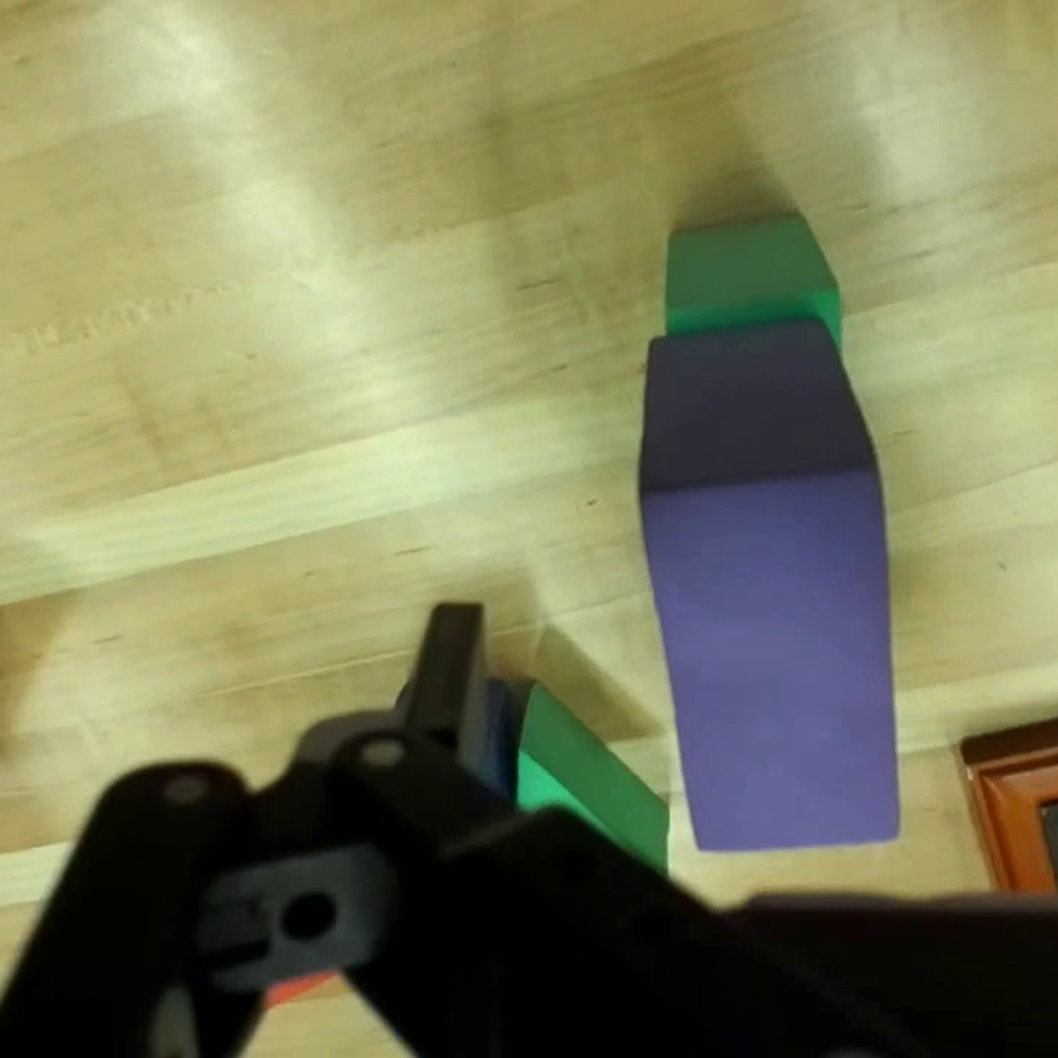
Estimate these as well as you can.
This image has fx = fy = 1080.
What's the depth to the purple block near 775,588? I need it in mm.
around 168 mm
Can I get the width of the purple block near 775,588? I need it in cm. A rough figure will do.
around 4 cm
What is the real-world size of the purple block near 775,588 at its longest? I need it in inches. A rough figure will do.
around 4 in
